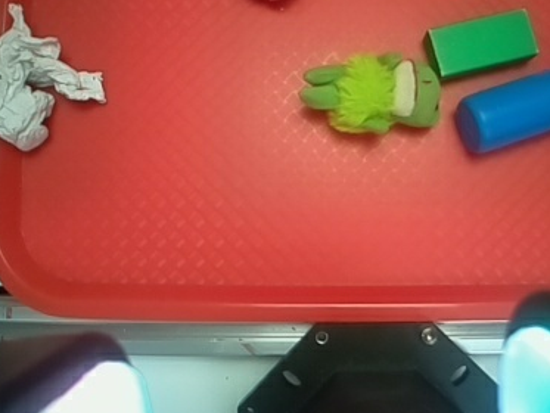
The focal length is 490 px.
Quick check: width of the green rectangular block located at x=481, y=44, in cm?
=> 3.0 cm
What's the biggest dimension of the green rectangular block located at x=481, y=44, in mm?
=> 64 mm
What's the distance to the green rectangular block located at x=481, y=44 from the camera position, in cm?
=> 27.3 cm
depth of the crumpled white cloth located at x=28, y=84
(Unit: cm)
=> 26.4 cm
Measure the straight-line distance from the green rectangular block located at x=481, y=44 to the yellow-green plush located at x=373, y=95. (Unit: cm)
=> 7.3 cm
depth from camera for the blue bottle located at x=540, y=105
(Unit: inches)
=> 10.3 in
